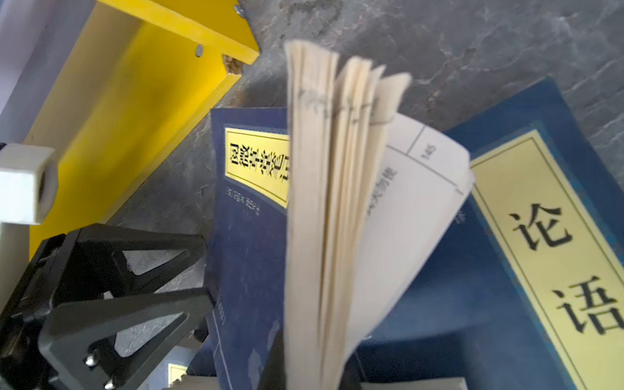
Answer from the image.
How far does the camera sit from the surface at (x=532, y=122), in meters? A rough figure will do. 0.12 m or so.
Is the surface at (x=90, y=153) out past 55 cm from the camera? No
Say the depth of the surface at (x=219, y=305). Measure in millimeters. About 195 mm from the camera.
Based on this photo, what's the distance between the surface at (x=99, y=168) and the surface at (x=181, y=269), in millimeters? The distance is about 178 mm.
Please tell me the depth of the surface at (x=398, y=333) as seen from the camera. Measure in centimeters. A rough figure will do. It's roughly 15 cm from the lens.
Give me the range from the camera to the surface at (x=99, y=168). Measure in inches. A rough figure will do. 13 in, roughly.
